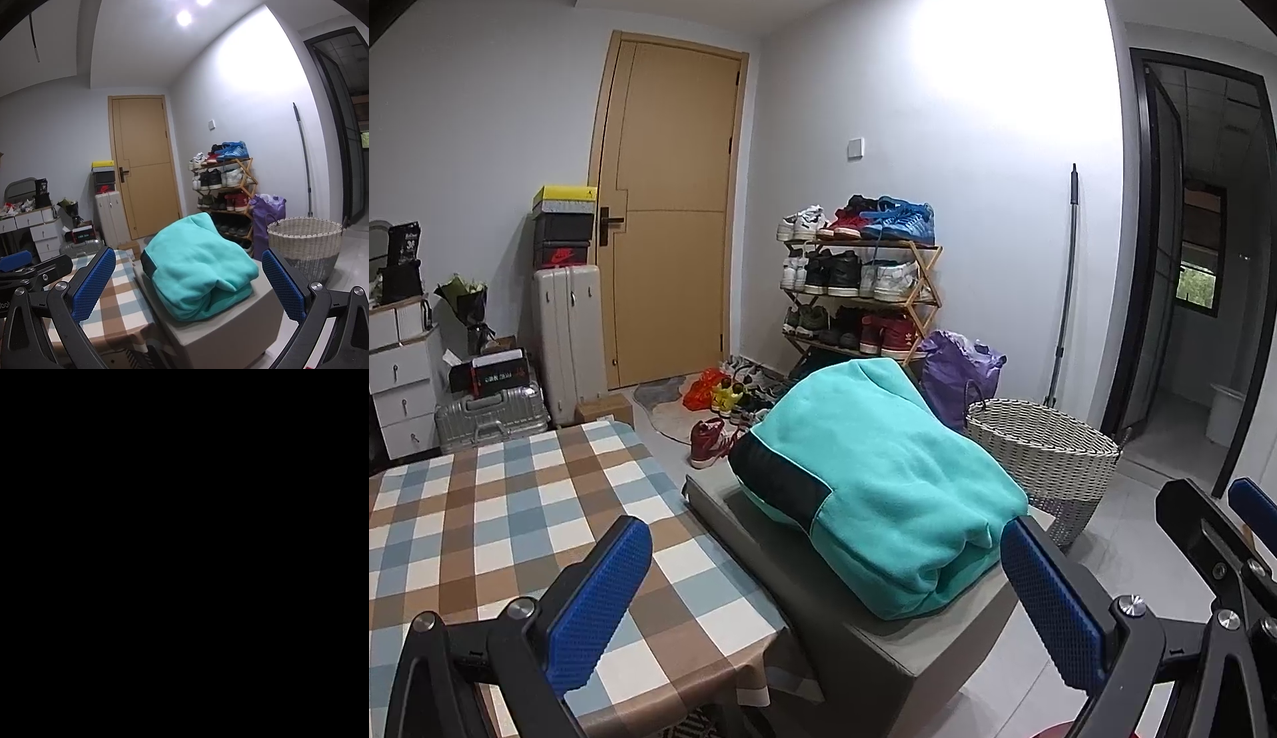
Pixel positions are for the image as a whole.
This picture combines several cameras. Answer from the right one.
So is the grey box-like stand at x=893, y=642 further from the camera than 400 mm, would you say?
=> no
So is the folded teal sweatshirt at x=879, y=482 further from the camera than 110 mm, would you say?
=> yes
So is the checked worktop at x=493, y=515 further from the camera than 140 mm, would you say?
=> yes
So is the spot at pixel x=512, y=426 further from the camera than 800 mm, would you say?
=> yes
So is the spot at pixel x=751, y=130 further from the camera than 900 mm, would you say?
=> yes
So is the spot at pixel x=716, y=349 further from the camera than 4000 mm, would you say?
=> no
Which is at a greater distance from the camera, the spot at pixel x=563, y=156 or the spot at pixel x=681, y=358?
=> The spot at pixel x=681, y=358 is farther.
